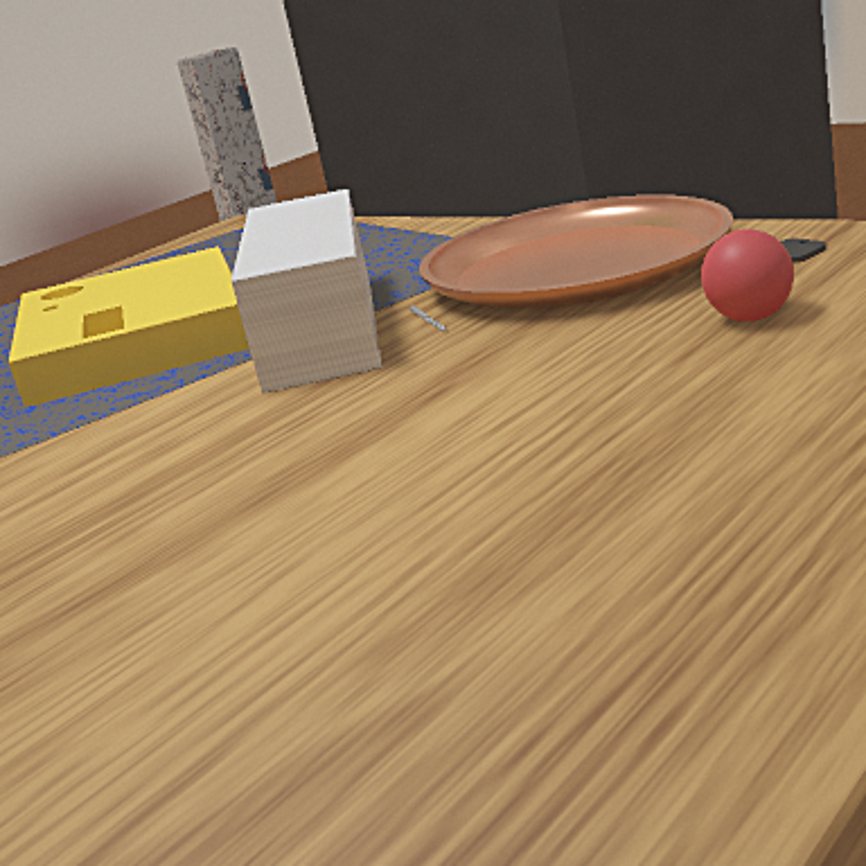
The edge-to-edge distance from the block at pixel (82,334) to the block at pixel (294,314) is 6 millimeters.
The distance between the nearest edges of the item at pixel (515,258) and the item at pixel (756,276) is 37 millimeters.
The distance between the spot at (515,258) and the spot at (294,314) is 170 millimeters.
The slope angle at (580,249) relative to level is 0 degrees.
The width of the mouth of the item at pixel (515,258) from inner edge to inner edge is 156 millimeters.
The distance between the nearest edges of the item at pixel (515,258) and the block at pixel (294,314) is 28 millimeters.
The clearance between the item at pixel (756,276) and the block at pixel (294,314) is 148 millimeters.
